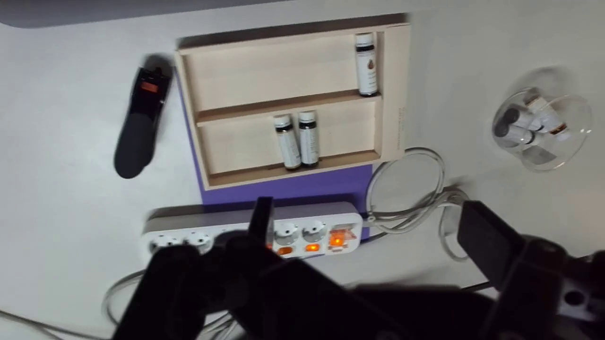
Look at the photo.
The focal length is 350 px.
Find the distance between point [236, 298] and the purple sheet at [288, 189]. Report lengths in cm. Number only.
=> 40.2
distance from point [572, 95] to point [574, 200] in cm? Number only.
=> 25.0
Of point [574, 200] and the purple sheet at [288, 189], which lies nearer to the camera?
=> purple sheet at [288, 189]
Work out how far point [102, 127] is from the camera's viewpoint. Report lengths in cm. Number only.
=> 42.0
